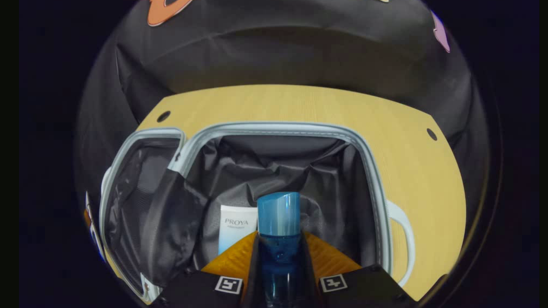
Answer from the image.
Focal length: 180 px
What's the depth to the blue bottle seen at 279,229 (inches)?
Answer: Looks like 4.6 in.
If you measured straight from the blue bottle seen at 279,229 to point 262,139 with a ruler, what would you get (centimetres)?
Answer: Close to 14.7 cm.
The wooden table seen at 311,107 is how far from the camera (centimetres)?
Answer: 39.8 cm from the camera.
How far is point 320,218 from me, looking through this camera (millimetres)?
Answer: About 206 mm from the camera.
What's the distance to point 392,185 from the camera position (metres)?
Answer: It's roughly 0.239 m from the lens.
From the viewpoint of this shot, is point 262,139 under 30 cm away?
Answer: Yes.
